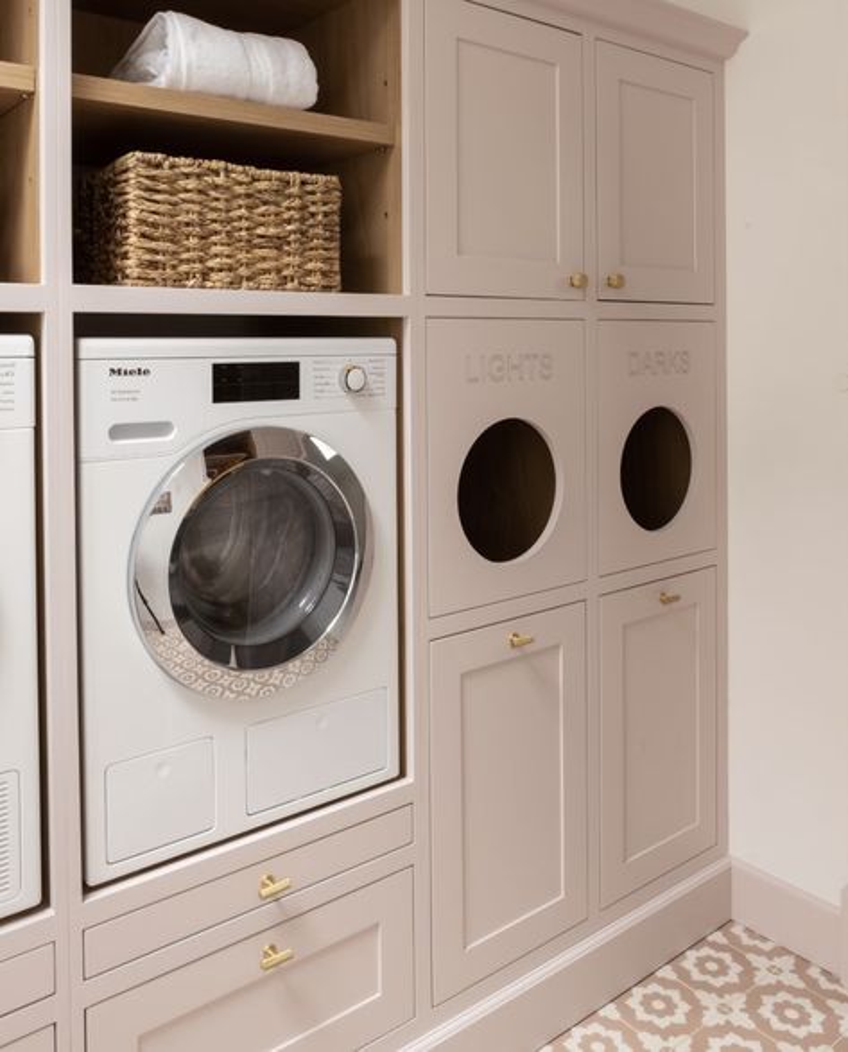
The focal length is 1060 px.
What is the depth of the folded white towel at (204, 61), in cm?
171.8
